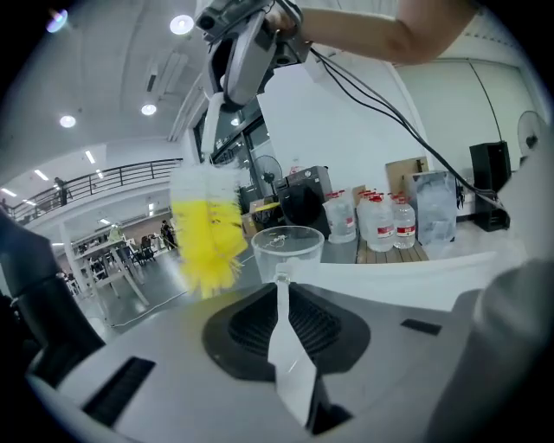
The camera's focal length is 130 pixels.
How far apart, point to point, are point column 254, row 163 and the brush @ column 207, row 235? Tell me briefly. It comes to 3.31 metres.
Note to self: check how much farther point column 170, row 272 is from the camera than the brush @ column 207, row 235. Tell me briefly. Around 1.73 metres deeper.
From the camera's point of view, which is nearer: point column 242, row 131 or point column 282, row 168? Tell me briefly. Point column 282, row 168 is nearer the lens.
closer one? point column 343, row 199 / point column 256, row 123
Tell me briefly. Point column 343, row 199, by the look of it.
hey which is further back, point column 180, row 138 or point column 254, row 163
Tell me briefly. I think point column 180, row 138.
What distance is there between point column 343, row 199 and point column 256, row 123? Tell me briefly. Straight line: 2.80 metres.
